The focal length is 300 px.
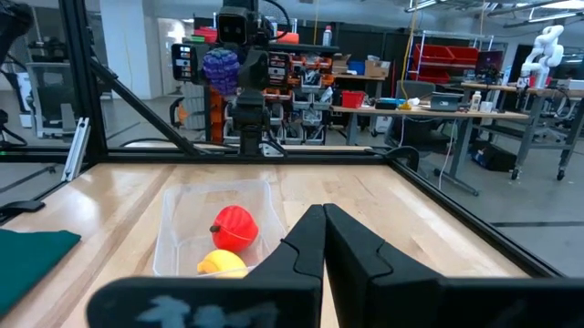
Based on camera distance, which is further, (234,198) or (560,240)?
(560,240)

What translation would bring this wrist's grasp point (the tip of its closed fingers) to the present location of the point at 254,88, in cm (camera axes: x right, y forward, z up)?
(-7.0, 33.9, 13.4)

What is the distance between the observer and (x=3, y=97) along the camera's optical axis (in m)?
3.321

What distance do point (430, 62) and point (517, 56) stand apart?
1968mm

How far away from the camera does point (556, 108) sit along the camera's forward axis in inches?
134.67

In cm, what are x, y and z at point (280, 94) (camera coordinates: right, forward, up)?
(-9.3, 217.0, 52.0)

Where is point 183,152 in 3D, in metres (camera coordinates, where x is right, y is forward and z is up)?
(-0.271, 0.729, 0.030)

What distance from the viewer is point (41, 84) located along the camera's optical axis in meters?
2.593

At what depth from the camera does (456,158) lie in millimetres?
2860

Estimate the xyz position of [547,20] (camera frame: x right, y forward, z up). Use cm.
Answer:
(378.3, 435.5, 215.5)

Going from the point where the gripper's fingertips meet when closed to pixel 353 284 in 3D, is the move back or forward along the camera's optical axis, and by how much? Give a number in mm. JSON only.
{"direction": "back", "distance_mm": 41}

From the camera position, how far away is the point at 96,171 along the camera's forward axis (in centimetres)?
63.6

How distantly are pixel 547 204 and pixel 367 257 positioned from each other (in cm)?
325.4

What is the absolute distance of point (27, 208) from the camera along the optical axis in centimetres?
46.2

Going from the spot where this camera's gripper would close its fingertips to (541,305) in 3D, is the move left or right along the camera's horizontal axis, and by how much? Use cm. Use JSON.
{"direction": "right", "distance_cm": 1.9}

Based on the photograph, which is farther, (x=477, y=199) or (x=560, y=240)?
(x=477, y=199)

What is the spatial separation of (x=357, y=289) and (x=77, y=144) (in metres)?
0.739

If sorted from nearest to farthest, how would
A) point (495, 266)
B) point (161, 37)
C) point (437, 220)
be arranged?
point (495, 266) < point (437, 220) < point (161, 37)

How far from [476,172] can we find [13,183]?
429.0 centimetres

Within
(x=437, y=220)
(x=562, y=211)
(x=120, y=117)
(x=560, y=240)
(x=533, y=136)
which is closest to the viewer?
(x=437, y=220)

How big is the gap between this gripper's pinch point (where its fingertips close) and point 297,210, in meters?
0.418

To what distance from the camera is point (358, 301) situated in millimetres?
65

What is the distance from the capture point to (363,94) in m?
2.308

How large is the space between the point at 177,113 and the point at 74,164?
3.199 meters

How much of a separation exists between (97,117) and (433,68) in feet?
12.733

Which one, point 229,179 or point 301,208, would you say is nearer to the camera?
point 301,208

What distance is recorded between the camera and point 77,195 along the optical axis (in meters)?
0.527
